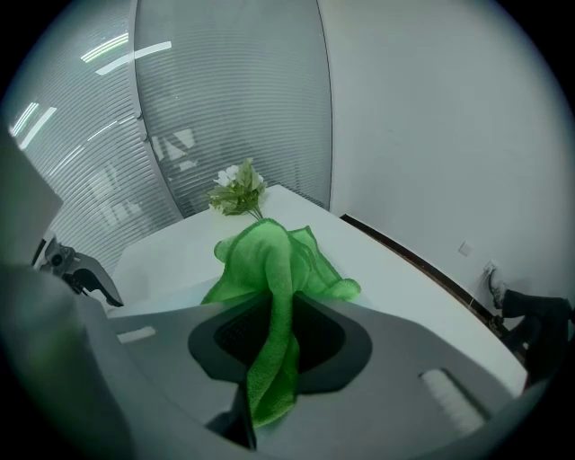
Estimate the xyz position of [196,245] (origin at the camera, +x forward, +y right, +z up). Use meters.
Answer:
(0.269, -0.201, -0.041)

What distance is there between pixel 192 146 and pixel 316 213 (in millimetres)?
615

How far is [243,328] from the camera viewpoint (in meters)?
0.070

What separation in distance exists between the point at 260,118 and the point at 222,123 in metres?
0.190

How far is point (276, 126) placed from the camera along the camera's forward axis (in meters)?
0.630

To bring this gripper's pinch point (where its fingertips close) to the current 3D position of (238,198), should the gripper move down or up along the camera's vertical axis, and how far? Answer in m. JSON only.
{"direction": "up", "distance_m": 0.125}

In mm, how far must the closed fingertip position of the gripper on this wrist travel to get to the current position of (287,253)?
33

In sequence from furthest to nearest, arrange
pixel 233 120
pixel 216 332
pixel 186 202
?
1. pixel 186 202
2. pixel 233 120
3. pixel 216 332

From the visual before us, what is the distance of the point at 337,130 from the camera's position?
81.3cm

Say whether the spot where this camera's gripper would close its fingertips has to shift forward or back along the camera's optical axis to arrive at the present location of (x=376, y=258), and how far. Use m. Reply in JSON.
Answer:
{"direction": "forward", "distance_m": 0.086}

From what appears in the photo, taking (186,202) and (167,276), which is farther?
(186,202)

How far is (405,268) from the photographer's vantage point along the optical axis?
168mm

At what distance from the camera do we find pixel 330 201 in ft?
3.819

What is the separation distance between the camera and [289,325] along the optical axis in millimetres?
99

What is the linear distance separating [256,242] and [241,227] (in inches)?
7.88

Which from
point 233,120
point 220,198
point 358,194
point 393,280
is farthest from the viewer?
point 358,194

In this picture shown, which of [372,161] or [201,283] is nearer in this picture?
[201,283]

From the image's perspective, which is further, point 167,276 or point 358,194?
point 358,194

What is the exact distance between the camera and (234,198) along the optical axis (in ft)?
1.039

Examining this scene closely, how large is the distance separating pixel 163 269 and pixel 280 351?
0.279 metres

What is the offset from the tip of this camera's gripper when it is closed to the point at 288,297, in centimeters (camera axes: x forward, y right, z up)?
(-0.4, 0.9, -0.4)

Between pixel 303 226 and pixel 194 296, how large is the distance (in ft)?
0.760

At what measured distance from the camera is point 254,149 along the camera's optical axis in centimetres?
63.9

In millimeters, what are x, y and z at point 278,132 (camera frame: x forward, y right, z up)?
(651, -47, 517)

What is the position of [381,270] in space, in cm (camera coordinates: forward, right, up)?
(17.4, 14.1, -6.5)

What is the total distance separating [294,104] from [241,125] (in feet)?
1.089

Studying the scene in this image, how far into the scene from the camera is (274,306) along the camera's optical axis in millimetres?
102
